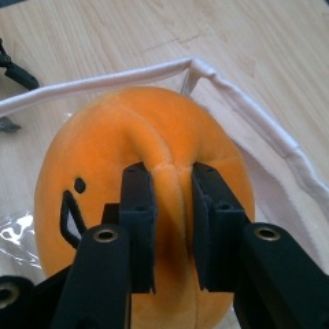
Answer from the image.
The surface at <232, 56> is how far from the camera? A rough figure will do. 435 mm
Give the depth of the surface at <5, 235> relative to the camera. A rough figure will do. 321 mm
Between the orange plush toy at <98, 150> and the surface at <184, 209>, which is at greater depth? The orange plush toy at <98, 150>
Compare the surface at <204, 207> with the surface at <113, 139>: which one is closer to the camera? The surface at <204, 207>
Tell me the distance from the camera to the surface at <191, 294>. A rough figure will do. 95 mm
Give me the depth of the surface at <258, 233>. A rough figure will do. 73 mm
